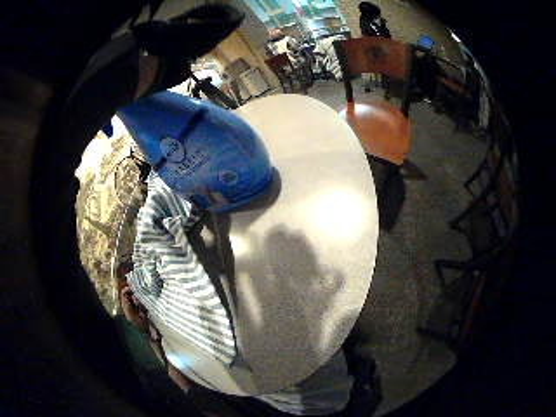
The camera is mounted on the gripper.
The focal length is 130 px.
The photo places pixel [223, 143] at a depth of 9.0 centimetres.
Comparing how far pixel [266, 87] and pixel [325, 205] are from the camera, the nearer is pixel [325, 205].
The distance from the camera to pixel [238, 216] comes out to 14.3 centimetres.
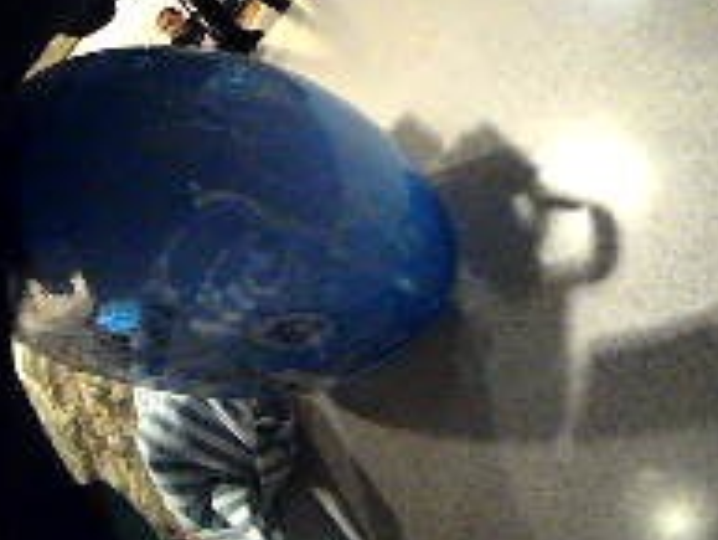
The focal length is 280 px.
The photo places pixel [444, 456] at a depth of 7.8 centimetres.
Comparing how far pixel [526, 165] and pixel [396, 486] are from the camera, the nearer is pixel [526, 165].
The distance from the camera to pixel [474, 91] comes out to 7.3 centimetres.
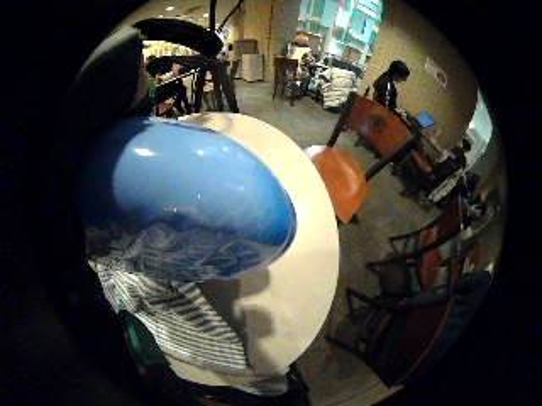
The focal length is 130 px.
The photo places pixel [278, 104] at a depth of 206.2 centimetres.
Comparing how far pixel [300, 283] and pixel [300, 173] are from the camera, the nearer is pixel [300, 283].
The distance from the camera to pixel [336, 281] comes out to 16.4 centimetres.
